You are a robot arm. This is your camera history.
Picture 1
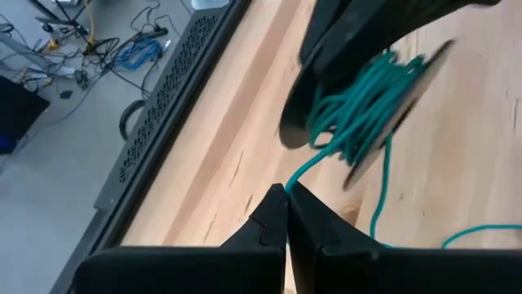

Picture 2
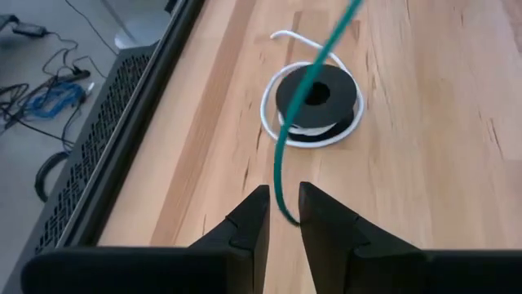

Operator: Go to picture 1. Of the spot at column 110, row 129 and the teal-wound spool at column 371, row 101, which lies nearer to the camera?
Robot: the teal-wound spool at column 371, row 101
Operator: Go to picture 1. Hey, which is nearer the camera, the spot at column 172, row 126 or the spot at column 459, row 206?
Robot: the spot at column 459, row 206
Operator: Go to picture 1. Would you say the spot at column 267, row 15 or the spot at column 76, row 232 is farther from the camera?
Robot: the spot at column 76, row 232
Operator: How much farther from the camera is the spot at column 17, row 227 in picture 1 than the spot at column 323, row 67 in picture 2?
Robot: 124 cm
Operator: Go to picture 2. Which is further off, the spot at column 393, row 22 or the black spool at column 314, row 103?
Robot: the spot at column 393, row 22
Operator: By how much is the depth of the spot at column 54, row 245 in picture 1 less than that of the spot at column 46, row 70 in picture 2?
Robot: 39 cm
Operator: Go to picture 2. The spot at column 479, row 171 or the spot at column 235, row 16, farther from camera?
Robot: the spot at column 235, row 16
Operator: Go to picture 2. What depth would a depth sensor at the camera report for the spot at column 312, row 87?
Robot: 23 cm
